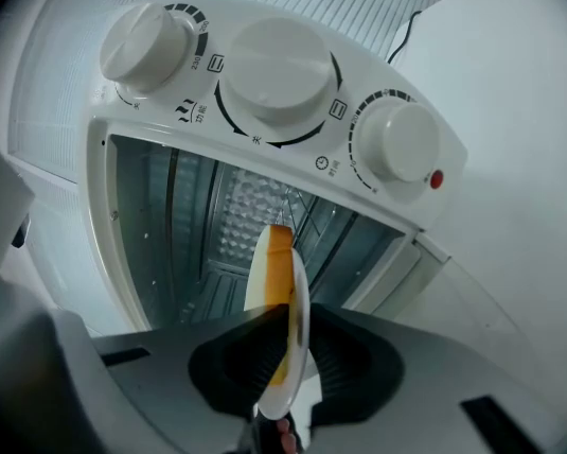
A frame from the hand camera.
(1) How distant is the plate at 296,310 from the spot at pixel 405,306? Reply in plain English.
Solution: It comes to 9.3cm.
(2) I want to know how far the plate at 296,310 is from the camera. Reply in plain English.
Solution: About 9.9cm from the camera.
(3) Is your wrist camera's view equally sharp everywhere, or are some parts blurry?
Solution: The view isn't equally sharp, as the parts closest to the camera look blurry while the dials are clearer.
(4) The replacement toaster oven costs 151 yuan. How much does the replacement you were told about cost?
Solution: 151 yuan
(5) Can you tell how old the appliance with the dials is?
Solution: No, I can't tell its age.
(6) In this image, is the spot at pixel 410,170 over 10cm away from the camera?
Solution: No
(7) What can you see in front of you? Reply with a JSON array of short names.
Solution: ["white toaster oven", "control dials", "red light", "plate", "bread-like food", "black gripper fingers", "black cable"]
(8) Distance, the spot at pixel 257,313 to the spot at pixel 414,197? Reply in plain English.
Solution: I get 11.4cm.
